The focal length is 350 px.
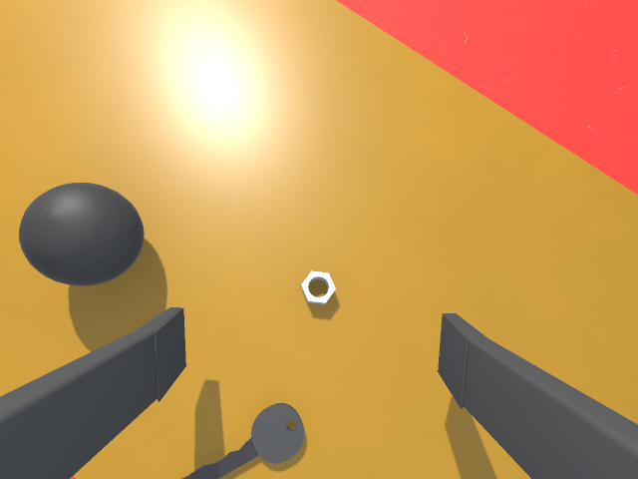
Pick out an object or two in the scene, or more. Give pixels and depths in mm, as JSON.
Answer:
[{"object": "nut", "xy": [323, 277], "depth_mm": 147}, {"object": "key", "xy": [261, 442], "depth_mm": 131}, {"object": "ball", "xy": [81, 234], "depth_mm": 117}]

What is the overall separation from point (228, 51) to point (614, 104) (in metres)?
0.21

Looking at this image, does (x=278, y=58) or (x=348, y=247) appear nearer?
(x=348, y=247)

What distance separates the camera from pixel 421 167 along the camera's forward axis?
0.566 ft

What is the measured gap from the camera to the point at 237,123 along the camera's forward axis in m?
0.17

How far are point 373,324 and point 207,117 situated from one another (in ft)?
0.42

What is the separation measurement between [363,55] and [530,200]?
11.6 cm

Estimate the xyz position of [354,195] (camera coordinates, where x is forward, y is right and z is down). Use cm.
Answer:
(16.6, 1.7, -2.1)

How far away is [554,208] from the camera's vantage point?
169 millimetres

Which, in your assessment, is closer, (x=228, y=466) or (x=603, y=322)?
(x=228, y=466)

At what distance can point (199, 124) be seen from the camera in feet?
0.57

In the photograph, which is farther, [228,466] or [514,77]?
[514,77]

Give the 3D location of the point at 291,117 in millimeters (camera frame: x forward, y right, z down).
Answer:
(177, -14, -63)

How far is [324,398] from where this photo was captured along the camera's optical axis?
0.14 meters

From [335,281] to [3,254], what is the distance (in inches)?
5.71

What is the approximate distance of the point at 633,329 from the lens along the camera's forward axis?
0.15 m

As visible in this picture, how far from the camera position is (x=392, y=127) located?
0.18 meters

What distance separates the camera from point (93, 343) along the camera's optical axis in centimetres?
14.2
